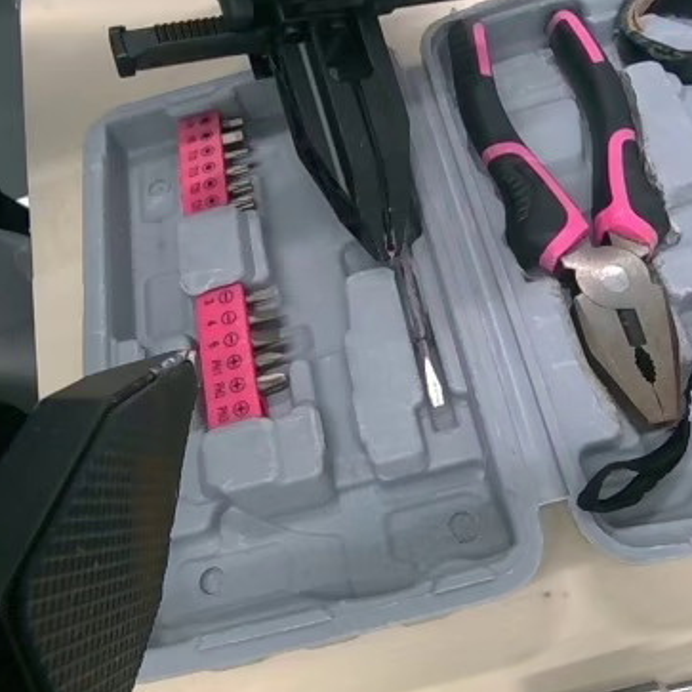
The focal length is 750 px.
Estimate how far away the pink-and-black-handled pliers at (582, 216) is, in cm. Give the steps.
Actual size ≈ 4.8 cm
Endpoints: (508, 242), (657, 190)
Size in the image = √((657 − 508)² + (242 − 190)²) = 158 px
Distance from the camera = focal length × actual size / size in the image = 750 × 4.8 / 158 = 22.8 cm
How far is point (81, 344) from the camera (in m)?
0.249
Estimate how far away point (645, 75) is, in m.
0.247
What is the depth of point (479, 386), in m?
0.208
